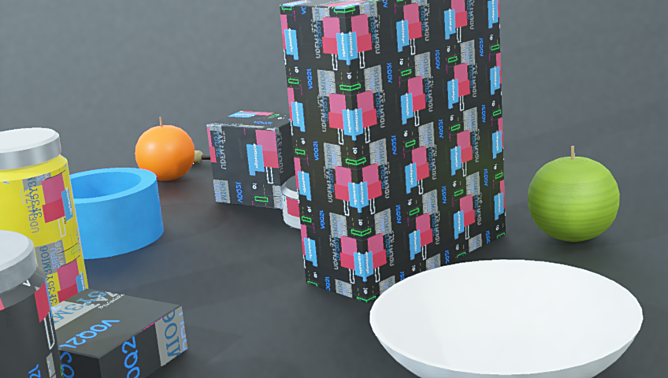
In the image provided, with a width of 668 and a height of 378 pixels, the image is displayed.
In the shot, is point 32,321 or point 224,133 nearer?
point 32,321

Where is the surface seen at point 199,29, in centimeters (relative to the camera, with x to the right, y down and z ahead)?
(-28.3, -33.6, 208.7)

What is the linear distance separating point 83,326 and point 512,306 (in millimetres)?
269

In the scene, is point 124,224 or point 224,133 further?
point 224,133

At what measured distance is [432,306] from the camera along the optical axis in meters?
0.627

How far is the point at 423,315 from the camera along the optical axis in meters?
0.620

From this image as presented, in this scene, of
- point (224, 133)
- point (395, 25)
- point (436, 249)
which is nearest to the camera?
point (395, 25)

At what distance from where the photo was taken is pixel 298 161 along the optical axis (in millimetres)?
695

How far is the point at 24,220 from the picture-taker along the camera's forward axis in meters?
0.635

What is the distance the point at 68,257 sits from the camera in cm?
65.9

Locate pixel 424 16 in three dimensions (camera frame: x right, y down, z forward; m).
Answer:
(0.062, -0.118, 0.677)

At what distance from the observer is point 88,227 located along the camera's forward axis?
0.804 metres

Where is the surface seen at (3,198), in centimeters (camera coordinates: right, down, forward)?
(-21.0, 0.6, 62.9)

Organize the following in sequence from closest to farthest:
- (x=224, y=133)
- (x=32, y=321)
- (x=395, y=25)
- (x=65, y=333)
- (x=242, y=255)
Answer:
(x=32, y=321)
(x=65, y=333)
(x=395, y=25)
(x=242, y=255)
(x=224, y=133)

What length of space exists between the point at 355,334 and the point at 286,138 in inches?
11.44

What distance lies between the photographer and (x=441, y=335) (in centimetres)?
61.2

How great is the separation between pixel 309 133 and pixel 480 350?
19.0 centimetres

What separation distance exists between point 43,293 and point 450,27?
34.2cm

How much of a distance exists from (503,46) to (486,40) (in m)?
0.900

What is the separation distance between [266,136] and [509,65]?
665mm

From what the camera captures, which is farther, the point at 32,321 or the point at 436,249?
the point at 436,249

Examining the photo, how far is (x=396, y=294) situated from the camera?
0.614 metres

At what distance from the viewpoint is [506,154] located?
3.299 ft
